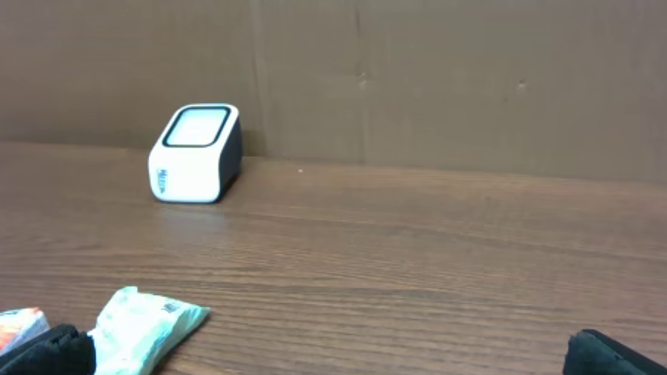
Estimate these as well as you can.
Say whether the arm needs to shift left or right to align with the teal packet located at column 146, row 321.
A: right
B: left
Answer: B
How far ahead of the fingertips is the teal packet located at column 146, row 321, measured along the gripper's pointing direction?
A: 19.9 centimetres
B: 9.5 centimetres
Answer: A
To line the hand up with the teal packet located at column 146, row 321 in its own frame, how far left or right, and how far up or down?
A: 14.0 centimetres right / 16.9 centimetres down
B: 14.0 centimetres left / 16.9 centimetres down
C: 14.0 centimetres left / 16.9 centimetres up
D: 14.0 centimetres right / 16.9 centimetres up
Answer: B
